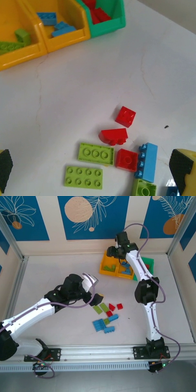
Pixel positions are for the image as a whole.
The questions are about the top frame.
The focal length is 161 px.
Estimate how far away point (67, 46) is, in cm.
43.0
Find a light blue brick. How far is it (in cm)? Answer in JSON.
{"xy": [148, 161], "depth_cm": 27.4}
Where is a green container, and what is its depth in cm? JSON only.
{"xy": [108, 26], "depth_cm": 43.3}
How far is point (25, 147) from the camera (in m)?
0.292
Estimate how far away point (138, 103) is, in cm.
36.6
